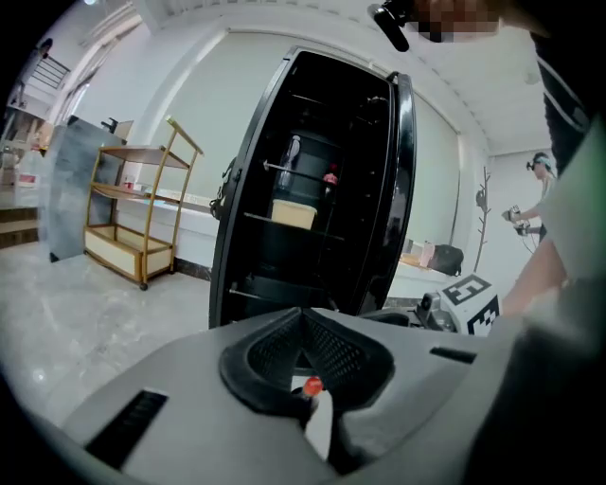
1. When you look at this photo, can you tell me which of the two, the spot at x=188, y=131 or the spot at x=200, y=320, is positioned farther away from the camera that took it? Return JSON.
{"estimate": "spot at x=188, y=131"}
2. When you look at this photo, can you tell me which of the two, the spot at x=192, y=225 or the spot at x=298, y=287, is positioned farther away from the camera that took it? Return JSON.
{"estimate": "spot at x=192, y=225"}
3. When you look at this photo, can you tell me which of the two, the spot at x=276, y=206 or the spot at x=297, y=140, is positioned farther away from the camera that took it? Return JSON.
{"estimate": "spot at x=297, y=140"}
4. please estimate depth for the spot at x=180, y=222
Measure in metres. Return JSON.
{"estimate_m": 0.711}
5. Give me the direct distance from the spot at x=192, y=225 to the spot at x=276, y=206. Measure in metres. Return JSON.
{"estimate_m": 0.713}
